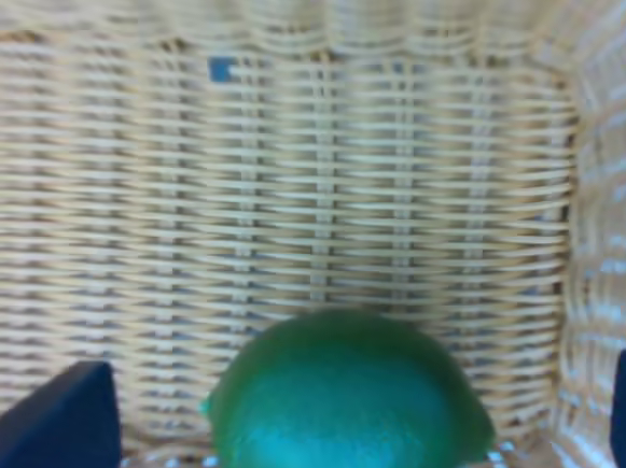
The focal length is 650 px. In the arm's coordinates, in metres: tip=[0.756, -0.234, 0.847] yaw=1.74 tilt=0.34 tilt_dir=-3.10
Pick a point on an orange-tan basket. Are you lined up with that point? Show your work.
Orange-tan basket: pixel (442, 146)
Spot straight below the gripper: (344, 292)
Error right in the picture ≈ 0.034 m
Error up in the picture ≈ 0.051 m
Picture right, in the arm's axes = (cos(yaw), sin(yaw)) = (cos(1.74), sin(1.74)) = (-0.168, 0.986)
Picture up, in the arm's axes = (-sin(yaw), cos(yaw)) = (-0.986, -0.168)
Move = error right × picture right + error up × picture up = 0.034 × (-0.168, 0.986) + 0.051 × (-0.986, -0.168) = (-0.056, 0.025) m
Goal = tip + move = (0.756, -0.234) + (-0.056, 0.025) = (0.700, -0.209) m
Length of the move = √((-0.056)² + 0.025²) = 0.061 m
Lined up (within 0.02 m)? 0.061 ≥ 0.02, so no
